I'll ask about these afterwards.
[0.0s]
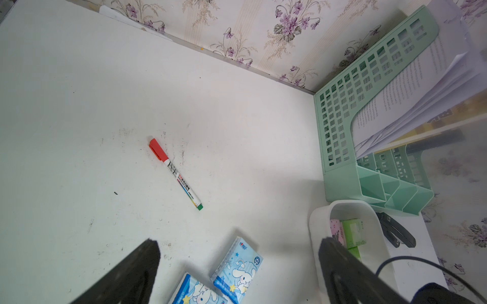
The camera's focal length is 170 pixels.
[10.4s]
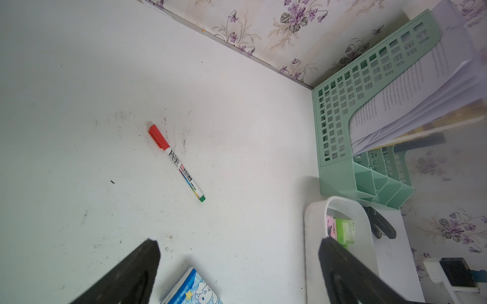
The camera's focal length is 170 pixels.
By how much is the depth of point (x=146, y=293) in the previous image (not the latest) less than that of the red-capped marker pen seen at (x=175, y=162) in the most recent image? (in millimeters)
197 millimetres
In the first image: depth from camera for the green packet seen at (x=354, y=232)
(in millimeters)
382 millimetres
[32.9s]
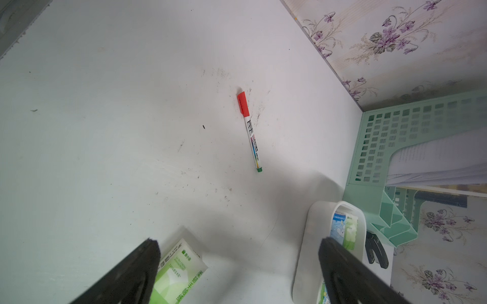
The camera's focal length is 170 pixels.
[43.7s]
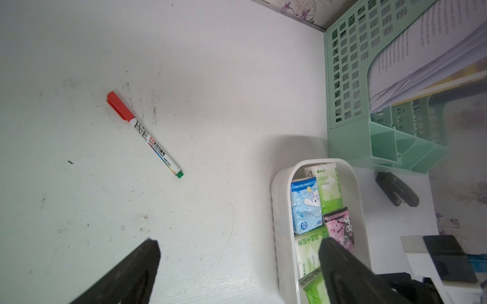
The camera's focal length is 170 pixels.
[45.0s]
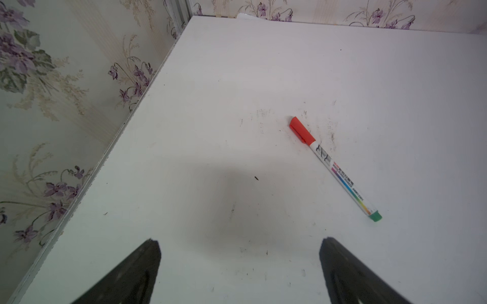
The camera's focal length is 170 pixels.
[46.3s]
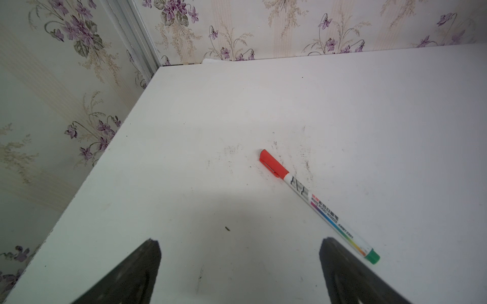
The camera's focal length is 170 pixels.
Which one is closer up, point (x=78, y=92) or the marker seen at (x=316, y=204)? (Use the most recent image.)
the marker seen at (x=316, y=204)
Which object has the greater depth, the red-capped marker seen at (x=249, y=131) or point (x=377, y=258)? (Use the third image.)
point (x=377, y=258)
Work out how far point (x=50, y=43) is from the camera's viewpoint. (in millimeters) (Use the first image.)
293 millimetres
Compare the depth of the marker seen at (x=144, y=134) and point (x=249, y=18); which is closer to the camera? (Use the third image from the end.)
the marker seen at (x=144, y=134)
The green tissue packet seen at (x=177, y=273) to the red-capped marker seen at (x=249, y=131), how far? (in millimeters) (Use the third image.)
230 millimetres
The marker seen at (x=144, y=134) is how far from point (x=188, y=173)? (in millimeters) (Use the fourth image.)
82 millimetres
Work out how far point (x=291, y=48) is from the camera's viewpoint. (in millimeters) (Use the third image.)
398 millimetres
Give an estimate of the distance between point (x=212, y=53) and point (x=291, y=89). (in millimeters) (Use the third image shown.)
195 millimetres
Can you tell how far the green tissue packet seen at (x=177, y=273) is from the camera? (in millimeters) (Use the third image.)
225 millimetres
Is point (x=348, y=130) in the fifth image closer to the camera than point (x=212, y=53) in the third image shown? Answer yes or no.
yes
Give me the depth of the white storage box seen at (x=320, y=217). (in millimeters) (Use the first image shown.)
355 millimetres
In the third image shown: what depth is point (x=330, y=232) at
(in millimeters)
349 millimetres
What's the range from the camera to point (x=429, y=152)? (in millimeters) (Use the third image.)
400 millimetres
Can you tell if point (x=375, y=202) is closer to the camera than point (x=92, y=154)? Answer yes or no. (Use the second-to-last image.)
yes
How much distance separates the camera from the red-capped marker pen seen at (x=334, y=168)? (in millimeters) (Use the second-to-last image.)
201 millimetres
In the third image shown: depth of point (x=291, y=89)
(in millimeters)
392 millimetres
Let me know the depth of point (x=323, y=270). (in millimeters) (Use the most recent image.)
93 millimetres
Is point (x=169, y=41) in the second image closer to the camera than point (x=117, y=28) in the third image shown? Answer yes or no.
no
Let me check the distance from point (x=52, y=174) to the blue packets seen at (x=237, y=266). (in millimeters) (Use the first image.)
295 millimetres
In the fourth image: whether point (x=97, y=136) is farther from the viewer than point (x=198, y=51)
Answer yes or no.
no
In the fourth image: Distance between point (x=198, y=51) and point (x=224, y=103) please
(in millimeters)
97 millimetres
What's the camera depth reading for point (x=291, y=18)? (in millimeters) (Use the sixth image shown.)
352 millimetres
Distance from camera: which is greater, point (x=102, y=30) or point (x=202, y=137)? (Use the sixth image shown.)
point (x=102, y=30)
